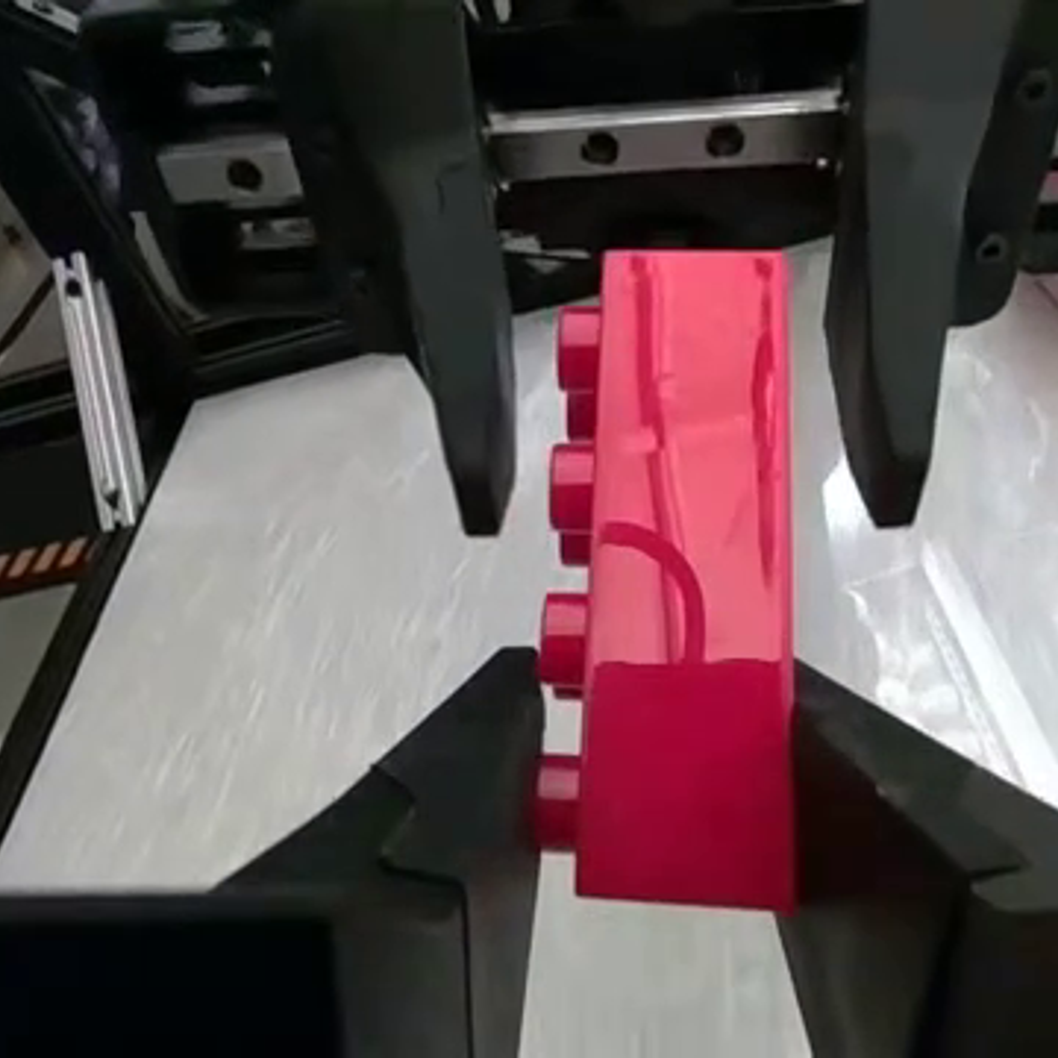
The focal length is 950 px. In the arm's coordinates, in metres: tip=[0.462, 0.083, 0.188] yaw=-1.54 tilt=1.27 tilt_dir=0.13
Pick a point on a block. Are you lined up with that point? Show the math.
Block: at (680, 504)
Spot straight below the gripper: (635, 690)
Error right in the image ≈ 0.010 m
Error up in the image ≈ 0.002 m
Image right, in the arm's axes = (cos(yaw), sin(yaw)) = (cos(-1.54), sin(-1.54)) = (0.031, -1.000)
Image up, in the arm's axes = (-sin(yaw), cos(yaw)) = (1.000, 0.031)
Move = error right * image right + error up * image up = 0.010 * (0.031, -1.000) + 0.002 * (1.000, 0.031) = (0.002, -0.010) m
Target = tip + move = (0.462, 0.083) + (0.002, -0.010) = (0.464, 0.073) m
Length of the move = sqrt(0.002^2 + (-0.010)^2) = 0.010 m
Lined up (within 0.02 m)? 0.010 < 0.02, so yes
